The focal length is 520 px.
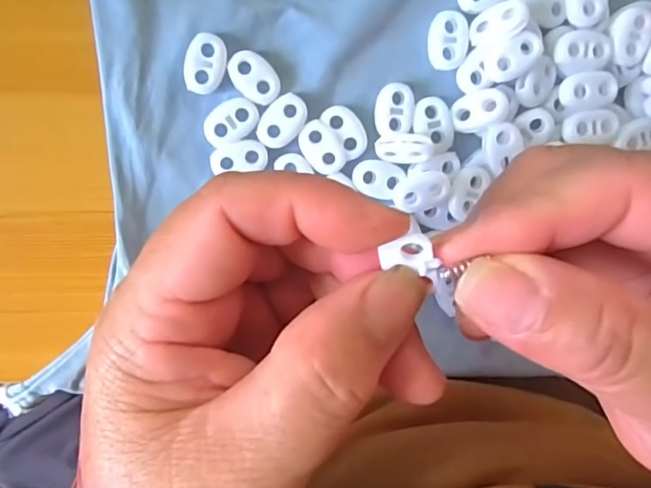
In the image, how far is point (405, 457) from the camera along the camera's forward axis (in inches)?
7.93

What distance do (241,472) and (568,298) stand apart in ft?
0.25

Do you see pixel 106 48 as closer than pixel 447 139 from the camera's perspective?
Yes

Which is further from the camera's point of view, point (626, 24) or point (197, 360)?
point (626, 24)

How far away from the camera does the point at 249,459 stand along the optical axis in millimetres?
111

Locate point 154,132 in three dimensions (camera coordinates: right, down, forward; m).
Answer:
(-0.067, -0.043, 0.194)

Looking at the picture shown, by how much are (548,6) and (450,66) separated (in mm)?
44

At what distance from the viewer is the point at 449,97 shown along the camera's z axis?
8.40 inches

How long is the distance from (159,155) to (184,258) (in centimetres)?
10.2

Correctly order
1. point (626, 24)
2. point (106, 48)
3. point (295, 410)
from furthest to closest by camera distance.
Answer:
1. point (626, 24)
2. point (106, 48)
3. point (295, 410)

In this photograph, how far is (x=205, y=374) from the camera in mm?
117

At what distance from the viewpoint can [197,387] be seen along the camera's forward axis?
0.12 metres

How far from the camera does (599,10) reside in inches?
8.10

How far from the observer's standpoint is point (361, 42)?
20.3 cm

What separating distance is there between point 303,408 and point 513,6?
0.17 metres

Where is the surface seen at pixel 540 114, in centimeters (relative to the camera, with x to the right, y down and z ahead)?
(8.4, -5.2, 21.2)

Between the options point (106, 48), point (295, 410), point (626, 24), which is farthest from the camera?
point (626, 24)

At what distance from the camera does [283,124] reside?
20.0 cm

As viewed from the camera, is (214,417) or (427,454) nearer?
(214,417)

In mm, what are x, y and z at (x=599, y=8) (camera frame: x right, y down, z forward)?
(104, -91, 206)

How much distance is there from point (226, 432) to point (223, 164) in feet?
0.38

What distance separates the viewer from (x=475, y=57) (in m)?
0.21
